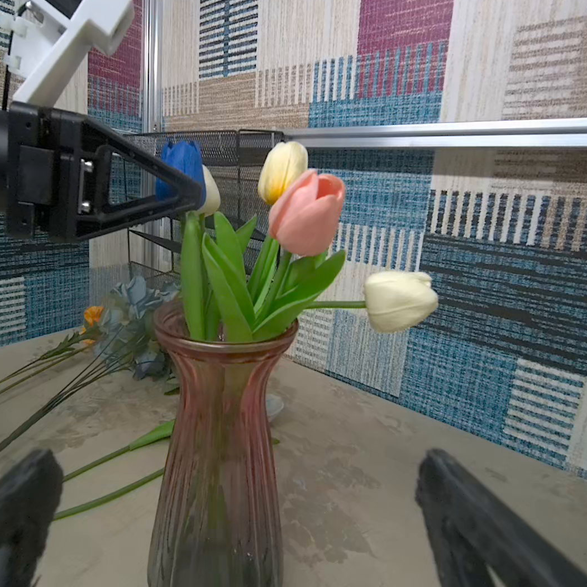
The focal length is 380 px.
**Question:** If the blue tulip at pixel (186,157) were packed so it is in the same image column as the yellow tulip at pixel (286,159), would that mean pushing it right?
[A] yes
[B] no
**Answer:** [A] yes

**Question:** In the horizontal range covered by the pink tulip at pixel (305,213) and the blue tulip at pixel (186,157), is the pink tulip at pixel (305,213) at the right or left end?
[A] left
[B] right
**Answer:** [B] right

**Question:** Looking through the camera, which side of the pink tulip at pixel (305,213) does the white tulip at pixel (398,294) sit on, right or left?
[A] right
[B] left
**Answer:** [A] right

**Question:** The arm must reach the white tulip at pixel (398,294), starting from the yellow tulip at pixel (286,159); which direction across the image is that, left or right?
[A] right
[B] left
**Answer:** [A] right

